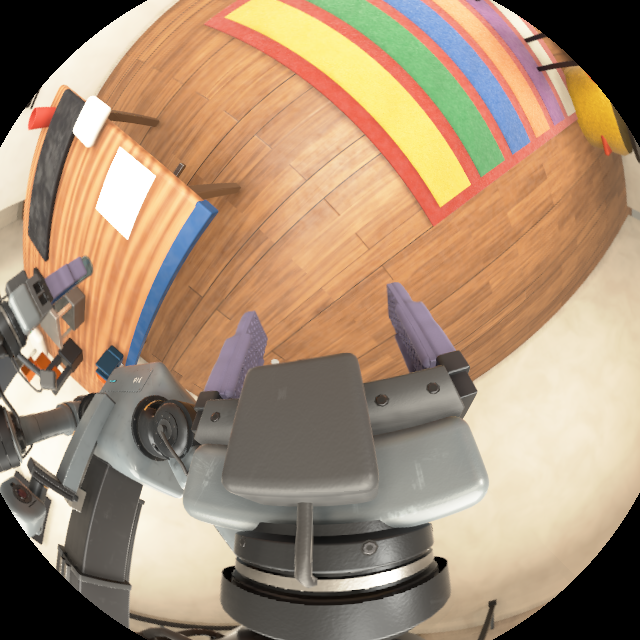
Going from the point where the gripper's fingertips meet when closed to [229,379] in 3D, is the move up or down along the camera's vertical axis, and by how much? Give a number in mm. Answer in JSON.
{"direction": "down", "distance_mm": 35}

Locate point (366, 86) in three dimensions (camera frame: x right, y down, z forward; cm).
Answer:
(23.3, -117.0, 62.7)

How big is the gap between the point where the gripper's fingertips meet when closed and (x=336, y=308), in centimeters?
127.1

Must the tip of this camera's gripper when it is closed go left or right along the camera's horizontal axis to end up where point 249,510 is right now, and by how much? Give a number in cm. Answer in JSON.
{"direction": "left", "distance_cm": 2.1}

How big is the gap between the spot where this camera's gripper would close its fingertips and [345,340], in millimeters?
1442

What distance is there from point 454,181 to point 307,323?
131.1 cm

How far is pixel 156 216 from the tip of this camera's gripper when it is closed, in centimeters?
52.3

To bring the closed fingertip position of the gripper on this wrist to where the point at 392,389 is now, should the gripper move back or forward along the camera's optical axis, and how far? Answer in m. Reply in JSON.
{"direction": "back", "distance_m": 0.091}

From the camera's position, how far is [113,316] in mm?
548

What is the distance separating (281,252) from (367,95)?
1.02 metres

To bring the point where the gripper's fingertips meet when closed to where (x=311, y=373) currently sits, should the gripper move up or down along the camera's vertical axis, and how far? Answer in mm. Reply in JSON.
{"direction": "down", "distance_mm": 18}

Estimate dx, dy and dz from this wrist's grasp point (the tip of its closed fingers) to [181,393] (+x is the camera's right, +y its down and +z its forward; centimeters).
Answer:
(-31.2, 17.0, 24.6)

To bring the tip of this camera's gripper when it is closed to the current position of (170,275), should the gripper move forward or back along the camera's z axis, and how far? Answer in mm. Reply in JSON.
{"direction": "forward", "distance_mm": 323}

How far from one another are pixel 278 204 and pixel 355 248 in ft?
1.62

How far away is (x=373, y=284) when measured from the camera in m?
1.32

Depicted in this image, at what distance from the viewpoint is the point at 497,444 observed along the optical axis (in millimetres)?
1355

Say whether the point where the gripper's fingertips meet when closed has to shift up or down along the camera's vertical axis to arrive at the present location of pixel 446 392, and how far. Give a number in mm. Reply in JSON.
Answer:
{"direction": "down", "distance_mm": 29}

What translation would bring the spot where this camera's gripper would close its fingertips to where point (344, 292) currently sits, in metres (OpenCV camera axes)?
(0.151, -0.167, 1.198)

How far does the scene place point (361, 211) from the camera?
1069 millimetres

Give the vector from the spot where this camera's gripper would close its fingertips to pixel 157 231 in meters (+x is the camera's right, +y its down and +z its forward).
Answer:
(-0.407, -0.215, 0.251)
